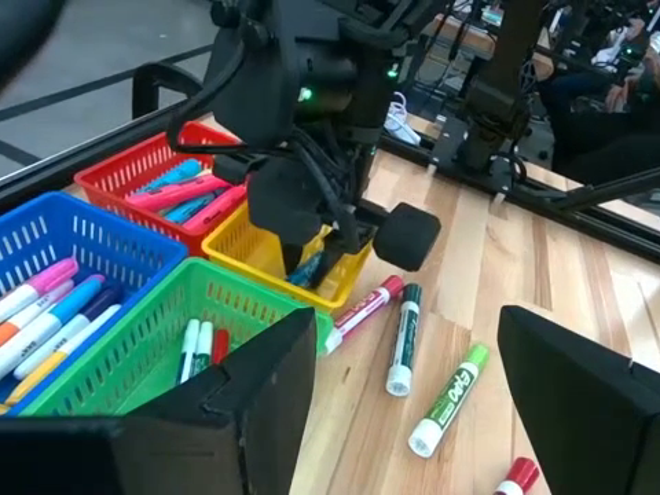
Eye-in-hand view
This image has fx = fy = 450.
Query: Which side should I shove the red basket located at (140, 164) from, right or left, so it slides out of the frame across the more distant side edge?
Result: Left
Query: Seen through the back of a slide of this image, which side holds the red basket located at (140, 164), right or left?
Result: Right
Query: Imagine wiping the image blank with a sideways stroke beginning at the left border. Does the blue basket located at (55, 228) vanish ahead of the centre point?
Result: Yes
